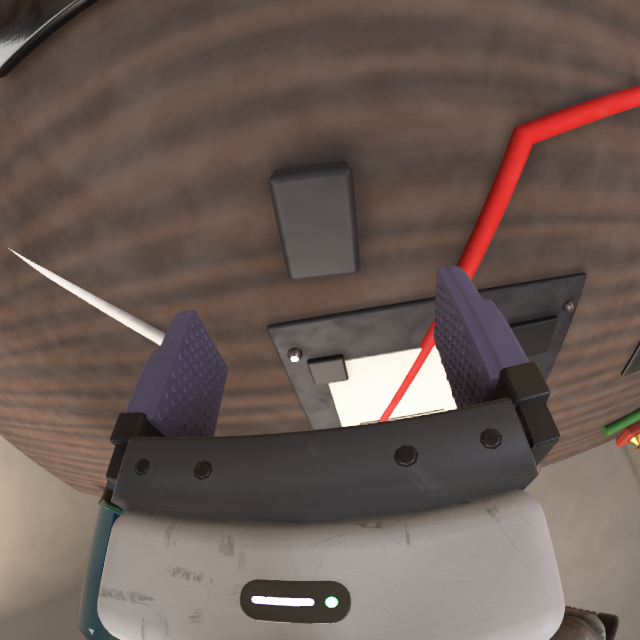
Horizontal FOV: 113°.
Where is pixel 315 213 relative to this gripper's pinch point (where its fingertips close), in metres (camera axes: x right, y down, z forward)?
(-0.003, -0.077, 0.092)

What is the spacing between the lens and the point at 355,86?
0.183m

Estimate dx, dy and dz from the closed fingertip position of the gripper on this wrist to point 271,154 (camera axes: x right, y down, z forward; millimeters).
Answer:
(-35, -123, 84)

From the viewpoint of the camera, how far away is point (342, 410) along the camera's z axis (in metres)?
0.409

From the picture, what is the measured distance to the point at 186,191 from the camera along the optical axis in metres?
0.231

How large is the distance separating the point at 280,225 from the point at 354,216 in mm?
54

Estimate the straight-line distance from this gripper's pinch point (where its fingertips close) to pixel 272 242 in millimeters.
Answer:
155

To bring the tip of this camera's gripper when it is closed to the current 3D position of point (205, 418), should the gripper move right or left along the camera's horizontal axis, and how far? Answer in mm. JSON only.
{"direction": "left", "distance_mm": 44}

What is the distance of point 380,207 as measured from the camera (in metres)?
0.245

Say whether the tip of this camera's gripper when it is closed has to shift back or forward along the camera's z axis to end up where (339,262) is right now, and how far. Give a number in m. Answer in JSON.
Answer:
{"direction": "forward", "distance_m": 0.119}

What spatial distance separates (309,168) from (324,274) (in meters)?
0.085

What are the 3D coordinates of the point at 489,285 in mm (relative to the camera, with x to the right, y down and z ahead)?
(170, -35, 295)

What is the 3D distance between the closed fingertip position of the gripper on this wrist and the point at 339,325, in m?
0.186

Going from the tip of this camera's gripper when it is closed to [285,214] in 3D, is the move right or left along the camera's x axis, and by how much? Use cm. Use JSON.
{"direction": "left", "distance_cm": 2.4}

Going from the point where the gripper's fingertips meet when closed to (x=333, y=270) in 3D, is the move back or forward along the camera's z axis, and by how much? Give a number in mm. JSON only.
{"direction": "forward", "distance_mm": 124}

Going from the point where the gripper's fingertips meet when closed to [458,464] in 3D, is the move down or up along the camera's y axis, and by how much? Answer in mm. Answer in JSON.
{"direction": "down", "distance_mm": 26}

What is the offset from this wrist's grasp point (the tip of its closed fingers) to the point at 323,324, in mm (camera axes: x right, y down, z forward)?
(4, 3, 184)

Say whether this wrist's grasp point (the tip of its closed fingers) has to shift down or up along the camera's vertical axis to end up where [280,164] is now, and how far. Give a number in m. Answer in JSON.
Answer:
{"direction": "up", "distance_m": 0.117}

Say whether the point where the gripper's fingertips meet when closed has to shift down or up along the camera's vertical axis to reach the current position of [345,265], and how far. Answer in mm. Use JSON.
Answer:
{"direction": "up", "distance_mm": 45}
